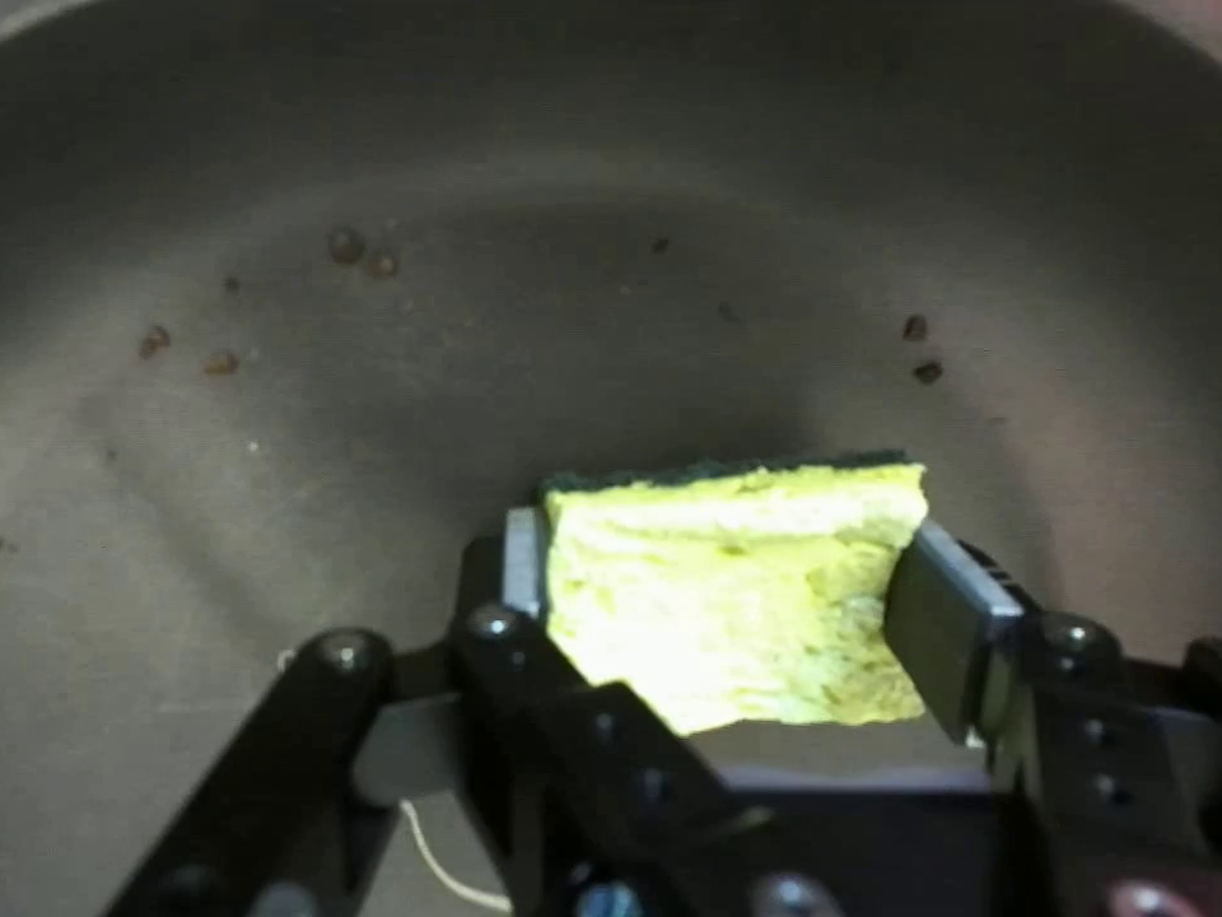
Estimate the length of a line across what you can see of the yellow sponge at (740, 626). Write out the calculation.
Physical size ~ 4.4 cm
Edge pixels: (732, 468), (745, 721)
Apparent size = sqrt((745 - 732)**2 + (721 - 468)**2) = 253 px
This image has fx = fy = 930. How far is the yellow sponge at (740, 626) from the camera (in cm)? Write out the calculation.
Distance = focal length * physical size / apparent size = 930 * 4.4 / 253 = 16.2 cm
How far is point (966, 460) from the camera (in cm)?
17.8
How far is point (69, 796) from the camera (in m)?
0.180
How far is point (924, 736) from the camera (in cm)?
19.7
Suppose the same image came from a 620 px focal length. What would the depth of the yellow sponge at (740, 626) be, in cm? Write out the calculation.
Distance = focal length * physical size / apparent size = 620 * 4.4 / 253 = 10.8 cm
